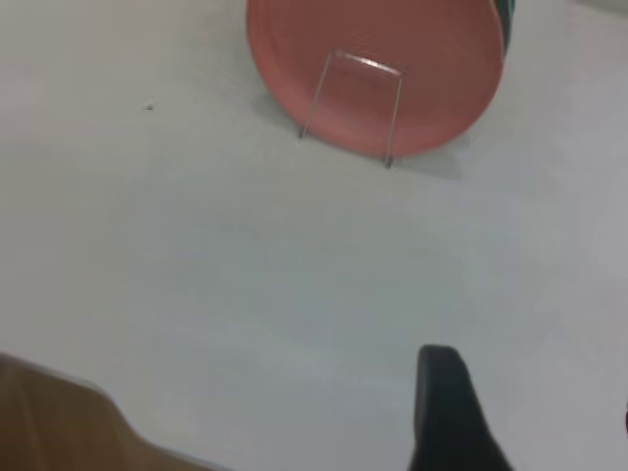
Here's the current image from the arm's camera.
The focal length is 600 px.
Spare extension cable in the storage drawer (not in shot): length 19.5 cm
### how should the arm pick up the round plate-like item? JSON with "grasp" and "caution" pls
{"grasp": "pinch the exposed rim, clear of the wire", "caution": "lift it slowly off the stand so it doesn't tip or snag on the wire"}

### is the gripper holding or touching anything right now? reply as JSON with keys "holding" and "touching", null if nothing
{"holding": null, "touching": null}

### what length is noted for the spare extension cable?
The spare extension cable is noted as 19.5 cm long.

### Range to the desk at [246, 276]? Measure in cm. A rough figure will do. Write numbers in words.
Forty-seven centimetres.

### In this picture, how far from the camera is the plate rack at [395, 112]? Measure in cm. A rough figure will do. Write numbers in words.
Fifty-four centimetres.

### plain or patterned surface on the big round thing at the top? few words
mostly plain, solid pinkish-red

